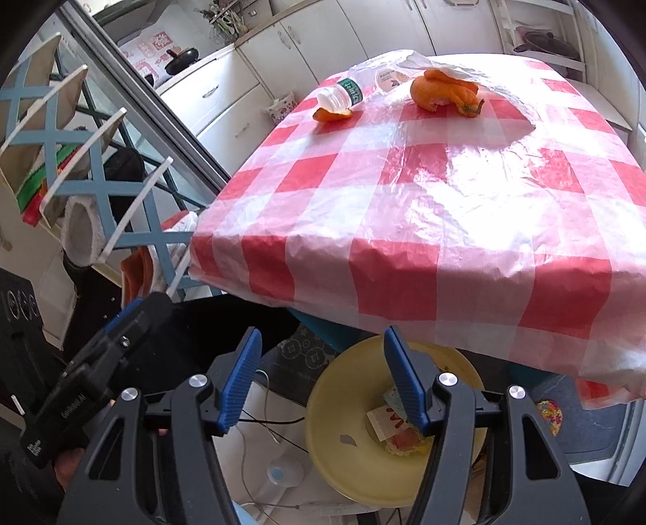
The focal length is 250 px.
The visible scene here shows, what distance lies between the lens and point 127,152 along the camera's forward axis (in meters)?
0.332

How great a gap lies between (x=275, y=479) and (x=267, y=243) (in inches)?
21.29

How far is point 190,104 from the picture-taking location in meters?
0.961

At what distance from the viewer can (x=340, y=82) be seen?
24.7 centimetres

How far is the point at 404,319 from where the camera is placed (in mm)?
152

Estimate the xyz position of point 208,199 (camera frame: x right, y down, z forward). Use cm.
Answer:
(-32.0, -19.9, 62.7)

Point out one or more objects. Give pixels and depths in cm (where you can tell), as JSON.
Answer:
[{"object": "red-checked table", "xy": [404, 242], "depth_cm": 13.7}, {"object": "clear plastic bottle", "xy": [341, 97]}, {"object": "round yellow plastic bin", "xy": [323, 444], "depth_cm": 26.3}]

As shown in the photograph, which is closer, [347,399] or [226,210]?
[226,210]

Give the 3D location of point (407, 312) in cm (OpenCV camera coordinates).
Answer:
(5.3, 2.6, 14.7)

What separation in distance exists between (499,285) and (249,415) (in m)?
0.673

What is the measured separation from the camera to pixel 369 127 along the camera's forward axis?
0.239 meters

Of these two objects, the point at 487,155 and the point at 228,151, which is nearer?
the point at 487,155

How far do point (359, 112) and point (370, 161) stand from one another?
132 mm

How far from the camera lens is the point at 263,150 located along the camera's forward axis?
32.5 cm

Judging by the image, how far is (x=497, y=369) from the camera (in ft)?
1.262

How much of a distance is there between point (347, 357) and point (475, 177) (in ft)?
0.816

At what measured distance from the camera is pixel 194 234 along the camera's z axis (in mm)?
271

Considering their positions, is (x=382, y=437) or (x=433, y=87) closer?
(x=433, y=87)
